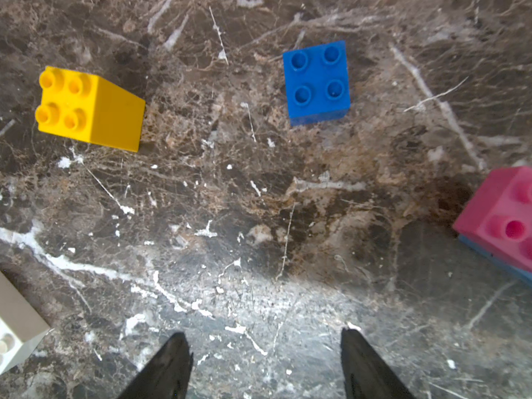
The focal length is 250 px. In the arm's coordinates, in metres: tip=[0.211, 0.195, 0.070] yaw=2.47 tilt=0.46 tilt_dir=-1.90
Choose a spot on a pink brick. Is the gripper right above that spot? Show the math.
Pink brick: at (524, 217)
Where the gripper would land: (282, 285)
Offset right in the picture: about 0.102 m
Offset up in the picture: about 0.045 m
Picture right, in the arm's axes = (cos(yaw), sin(yaw)) = (cos(2.47), sin(2.47)) = (-0.783, 0.622)
Picture up, in the arm's axes = (-sin(yaw), cos(yaw)) = (-0.622, -0.783)
Move = offset right * picture right + offset up * picture up = 0.102 * (-0.783, 0.622) + 0.045 * (-0.622, -0.783) = (-0.108, 0.028) m
Goal = tip + move = (0.211, 0.195) + (-0.108, 0.028) = (0.103, 0.223) m
Distance to move = sqrt((-0.108)^2 + 0.028^2) = 0.112 m
Lined up (within 0.02 m)? 0.112 >= 0.02, so no
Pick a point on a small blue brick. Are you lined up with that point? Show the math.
Small blue brick: at (316, 66)
Where the gripper would land: (282, 285)
Offset right in the picture: about 0.020 m
Offset up in the picture: about 0.114 m
Picture right, in the arm's axes = (cos(yaw), sin(yaw)) = (cos(2.47), sin(2.47)) = (-0.783, 0.622)
Picture up, in the arm's axes = (-sin(yaw), cos(yaw)) = (-0.622, -0.783)
Move = offset right * picture right + offset up * picture up = 0.020 * (-0.783, 0.622) + 0.114 * (-0.622, -0.783) = (-0.087, -0.077) m
Goal = tip + move = (0.211, 0.195) + (-0.087, -0.077) = (0.124, 0.118) m
Distance to move = sqrt((-0.087)^2 + (-0.077)^2) = 0.116 m
Lined up (within 0.02 m)? 0.116 >= 0.02, so no
